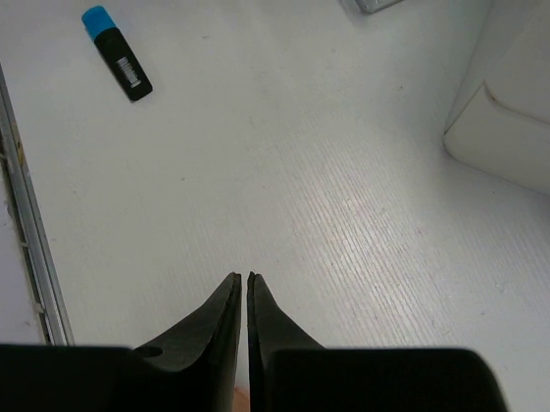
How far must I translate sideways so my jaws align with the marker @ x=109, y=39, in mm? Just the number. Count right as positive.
-139
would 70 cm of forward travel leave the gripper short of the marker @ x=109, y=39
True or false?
false
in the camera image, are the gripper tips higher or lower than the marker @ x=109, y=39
lower
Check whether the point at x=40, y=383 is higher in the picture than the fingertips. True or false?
false
